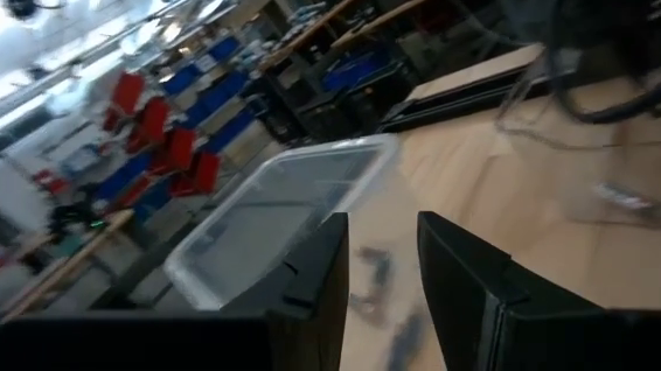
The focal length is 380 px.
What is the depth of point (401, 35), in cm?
344.0
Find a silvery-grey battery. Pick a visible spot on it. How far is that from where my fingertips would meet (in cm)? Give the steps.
Where the fingertips would meet: pixel (378, 230), depth ~ 11.0 cm
Silvery-grey battery: pixel (627, 200), depth ~ 29.2 cm
Ahead = object depth - fingertip depth = 29.2 - 11.0 = 18.2 cm
Right of the fingertips ~ 21.1 cm
Down from the fingertips ~ 0.9 cm
Distance = sqrt(ahead**2 + right**2 + down**2) = sqrt(18.2**2 + 21.1**2 + 0.9**2) = 27.9 cm
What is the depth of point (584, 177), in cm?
35.3
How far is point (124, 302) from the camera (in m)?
2.050
